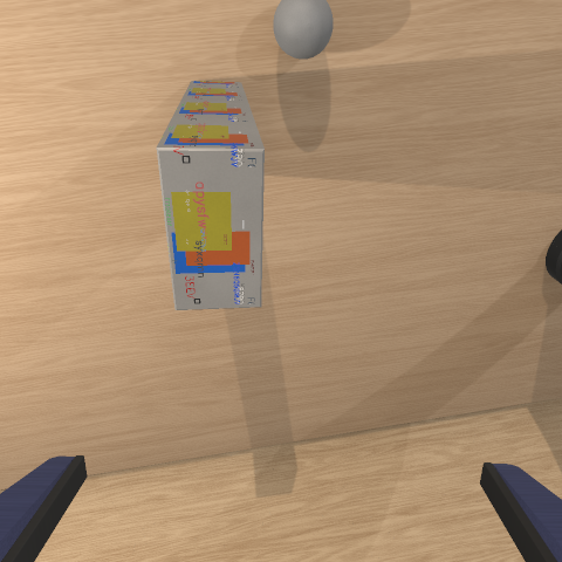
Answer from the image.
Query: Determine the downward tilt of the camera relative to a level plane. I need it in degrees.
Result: 57
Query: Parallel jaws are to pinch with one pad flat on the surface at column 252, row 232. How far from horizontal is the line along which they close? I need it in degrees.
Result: 90
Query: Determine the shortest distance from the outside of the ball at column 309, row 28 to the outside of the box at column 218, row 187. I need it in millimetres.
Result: 38
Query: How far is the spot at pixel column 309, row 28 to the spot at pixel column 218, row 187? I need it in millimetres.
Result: 185
